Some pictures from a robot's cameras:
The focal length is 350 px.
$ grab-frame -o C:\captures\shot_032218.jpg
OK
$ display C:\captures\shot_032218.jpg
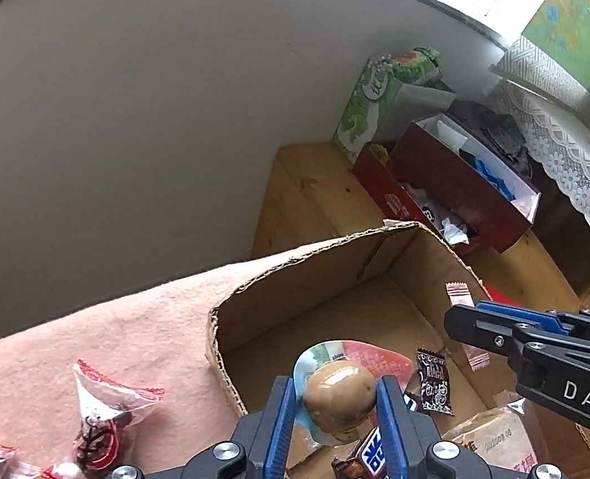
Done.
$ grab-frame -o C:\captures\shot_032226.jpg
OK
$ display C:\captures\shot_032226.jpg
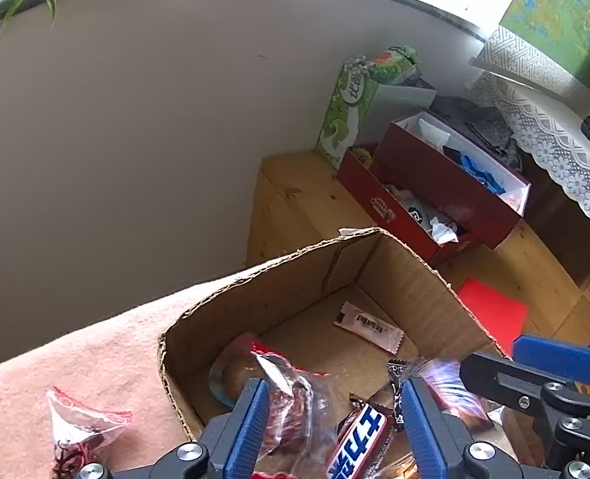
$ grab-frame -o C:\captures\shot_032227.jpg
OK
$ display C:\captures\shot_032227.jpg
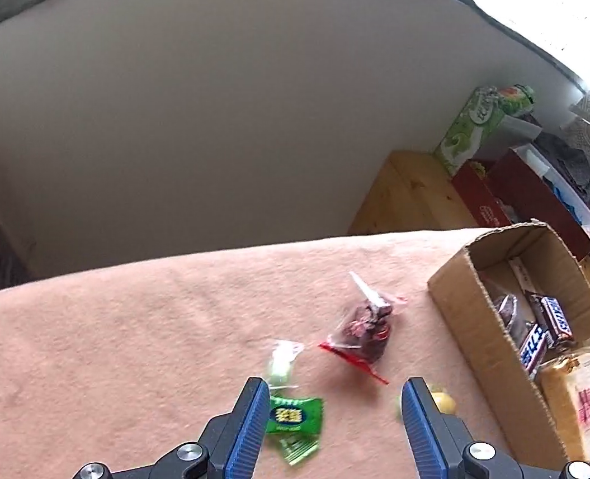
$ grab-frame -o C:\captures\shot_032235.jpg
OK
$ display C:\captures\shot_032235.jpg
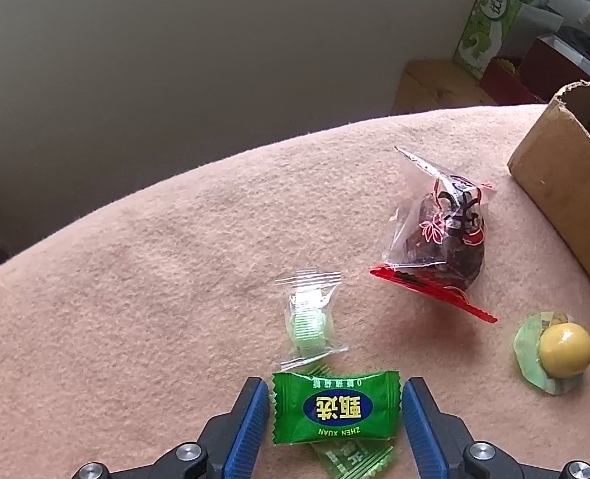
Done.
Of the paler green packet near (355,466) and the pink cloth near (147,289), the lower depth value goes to the paler green packet.
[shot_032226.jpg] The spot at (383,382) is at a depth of 21 cm.
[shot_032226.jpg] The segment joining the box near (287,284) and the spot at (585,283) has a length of 112 cm.
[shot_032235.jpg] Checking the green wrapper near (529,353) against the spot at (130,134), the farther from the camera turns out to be the spot at (130,134).
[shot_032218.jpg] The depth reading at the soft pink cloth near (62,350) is 18 cm.
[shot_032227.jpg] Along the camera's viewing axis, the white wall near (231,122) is 66 cm out.
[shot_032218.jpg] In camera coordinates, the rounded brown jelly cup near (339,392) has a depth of 11 cm.
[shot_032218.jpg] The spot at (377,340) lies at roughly 23 cm from the camera.
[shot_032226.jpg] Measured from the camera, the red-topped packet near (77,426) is 14 cm away.
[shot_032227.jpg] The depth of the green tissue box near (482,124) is 73 cm.
